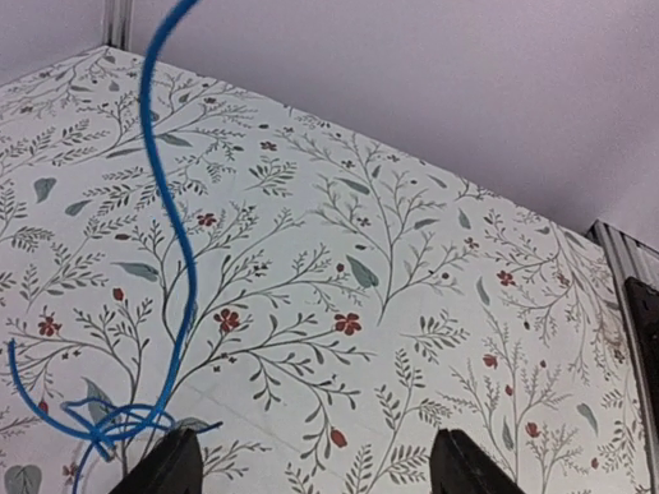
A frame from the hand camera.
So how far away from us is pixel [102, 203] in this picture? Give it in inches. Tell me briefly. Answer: I'd estimate 11.4 inches.
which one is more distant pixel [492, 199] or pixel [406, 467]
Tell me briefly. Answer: Pixel [492, 199], I'd say.
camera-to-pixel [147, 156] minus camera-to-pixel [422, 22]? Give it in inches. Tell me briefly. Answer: Looks like -3.8 inches.
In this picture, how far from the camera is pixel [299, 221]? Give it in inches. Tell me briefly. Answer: 13.2 inches or so.
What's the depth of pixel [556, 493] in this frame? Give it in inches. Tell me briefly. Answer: Maybe 8.4 inches.
